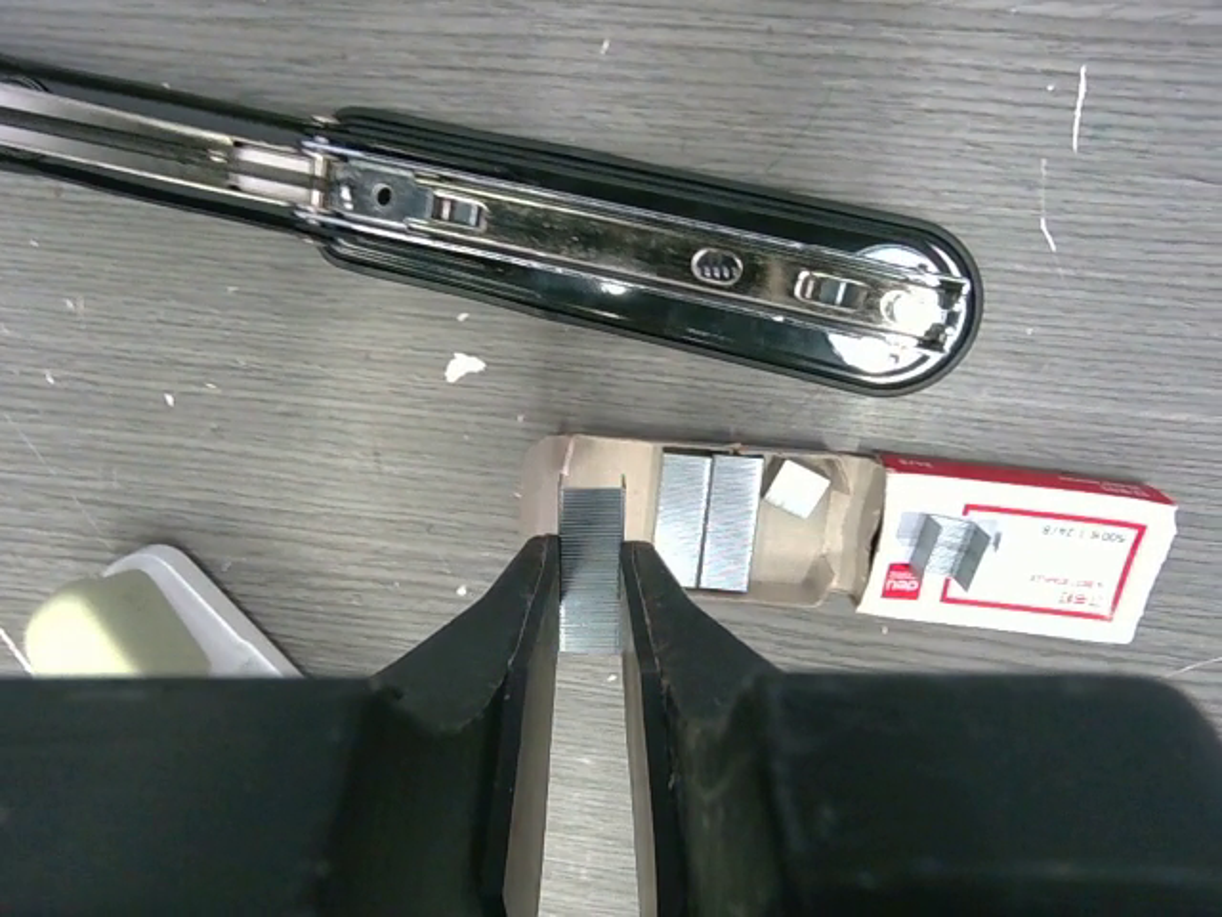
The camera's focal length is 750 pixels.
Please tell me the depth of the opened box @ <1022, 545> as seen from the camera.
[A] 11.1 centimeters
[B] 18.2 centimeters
[B] 18.2 centimeters

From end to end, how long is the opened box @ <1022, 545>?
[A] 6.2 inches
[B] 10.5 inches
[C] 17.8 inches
[A] 6.2 inches

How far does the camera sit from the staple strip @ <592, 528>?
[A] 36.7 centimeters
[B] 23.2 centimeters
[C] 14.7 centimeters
[C] 14.7 centimeters

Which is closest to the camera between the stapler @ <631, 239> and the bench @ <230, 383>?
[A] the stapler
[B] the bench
[A] the stapler

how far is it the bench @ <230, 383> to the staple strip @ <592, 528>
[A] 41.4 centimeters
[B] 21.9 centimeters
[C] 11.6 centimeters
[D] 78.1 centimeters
[C] 11.6 centimeters

